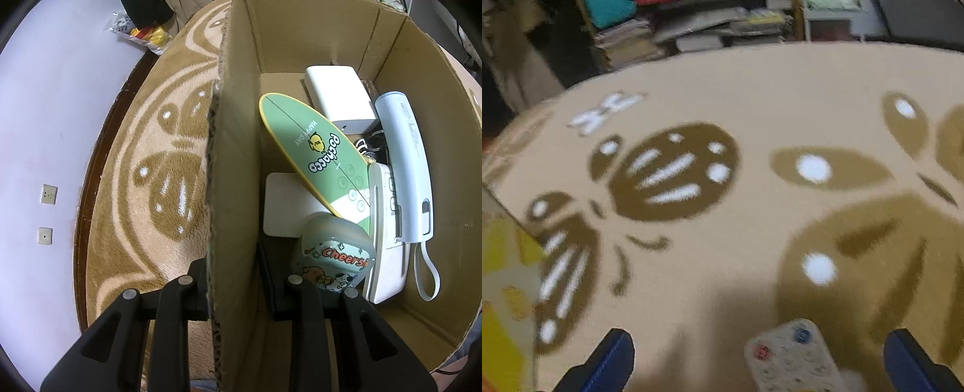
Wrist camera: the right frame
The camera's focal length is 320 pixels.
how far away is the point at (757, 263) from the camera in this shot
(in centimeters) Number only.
20.6
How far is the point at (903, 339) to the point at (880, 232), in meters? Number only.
0.122
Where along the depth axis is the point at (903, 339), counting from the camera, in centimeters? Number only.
8.8
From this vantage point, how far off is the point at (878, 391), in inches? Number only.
5.4
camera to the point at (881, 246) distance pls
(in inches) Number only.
7.6
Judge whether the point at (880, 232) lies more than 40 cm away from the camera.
Nope
